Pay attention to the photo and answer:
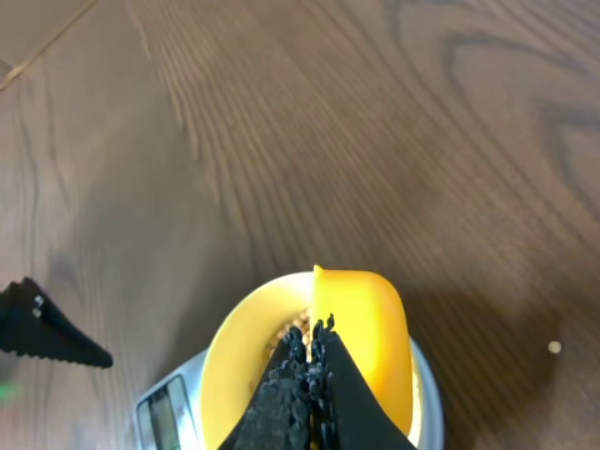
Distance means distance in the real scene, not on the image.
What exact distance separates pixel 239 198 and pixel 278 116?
91 mm

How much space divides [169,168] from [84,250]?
5.40 inches

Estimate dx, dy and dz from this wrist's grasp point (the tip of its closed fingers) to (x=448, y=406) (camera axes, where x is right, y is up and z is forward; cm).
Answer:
(8.9, -7.4, 14.6)

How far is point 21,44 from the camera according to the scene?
28.76 inches

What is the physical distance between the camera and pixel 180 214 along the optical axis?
410 millimetres

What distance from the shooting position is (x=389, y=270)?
29.0 cm

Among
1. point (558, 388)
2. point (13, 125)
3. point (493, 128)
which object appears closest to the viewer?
point (558, 388)

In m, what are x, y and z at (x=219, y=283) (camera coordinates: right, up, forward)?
(-0.070, -0.051, 0.354)

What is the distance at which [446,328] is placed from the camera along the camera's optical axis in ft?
0.85

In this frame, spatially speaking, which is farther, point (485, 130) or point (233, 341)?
point (485, 130)

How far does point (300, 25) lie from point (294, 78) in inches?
2.91

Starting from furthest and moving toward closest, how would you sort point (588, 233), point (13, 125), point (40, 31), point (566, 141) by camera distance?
point (40, 31), point (13, 125), point (566, 141), point (588, 233)

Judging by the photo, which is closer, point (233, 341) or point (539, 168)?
point (233, 341)

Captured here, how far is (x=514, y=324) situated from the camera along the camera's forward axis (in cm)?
24.2

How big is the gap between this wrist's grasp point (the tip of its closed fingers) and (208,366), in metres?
0.15

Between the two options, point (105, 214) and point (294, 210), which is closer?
point (294, 210)

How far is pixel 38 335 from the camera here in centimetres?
23.2

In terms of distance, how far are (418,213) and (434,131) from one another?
70mm

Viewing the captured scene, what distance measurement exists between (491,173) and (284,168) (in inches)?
6.84

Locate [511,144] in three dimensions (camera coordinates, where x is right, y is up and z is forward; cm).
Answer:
(14.9, 5.7, 28.5)

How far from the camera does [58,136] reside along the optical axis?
592 millimetres

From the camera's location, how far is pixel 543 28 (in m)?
0.31

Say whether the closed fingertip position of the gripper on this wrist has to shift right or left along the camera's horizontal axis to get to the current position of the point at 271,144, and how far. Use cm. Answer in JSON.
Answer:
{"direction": "left", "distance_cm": 2.6}

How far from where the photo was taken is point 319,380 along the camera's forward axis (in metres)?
0.07

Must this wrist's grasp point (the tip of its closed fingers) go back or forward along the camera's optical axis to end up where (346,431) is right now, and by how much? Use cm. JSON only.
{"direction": "back", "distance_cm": 3.7}

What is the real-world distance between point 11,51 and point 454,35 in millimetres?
784

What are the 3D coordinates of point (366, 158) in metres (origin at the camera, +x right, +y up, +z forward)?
(0.055, 0.055, 0.336)
